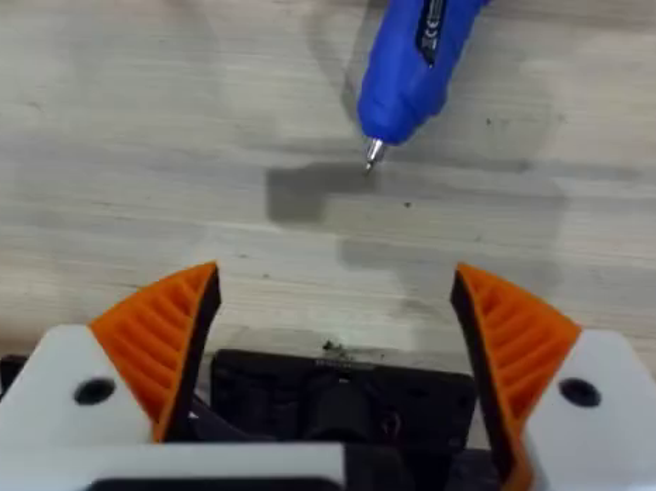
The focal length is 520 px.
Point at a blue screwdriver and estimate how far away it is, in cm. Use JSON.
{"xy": [413, 64], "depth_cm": 27.0}
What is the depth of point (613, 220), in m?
0.342
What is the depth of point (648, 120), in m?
0.317
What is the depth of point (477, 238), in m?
0.352
